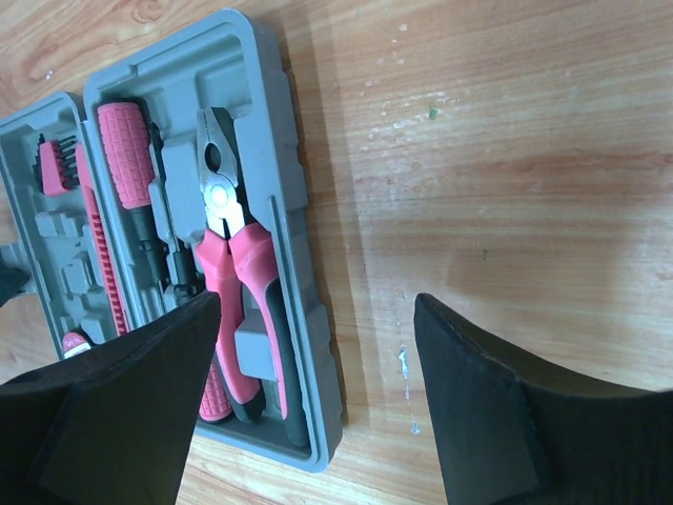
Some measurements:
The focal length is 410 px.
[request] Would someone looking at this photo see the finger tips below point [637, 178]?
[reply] Yes.
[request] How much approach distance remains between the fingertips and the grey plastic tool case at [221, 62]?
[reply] About 0.094 metres.
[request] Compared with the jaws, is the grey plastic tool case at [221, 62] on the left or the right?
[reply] Going by the photo, left.
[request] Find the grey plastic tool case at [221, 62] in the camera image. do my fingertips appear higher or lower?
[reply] In the camera image, the fingertips appear lower than the grey plastic tool case at [221, 62].
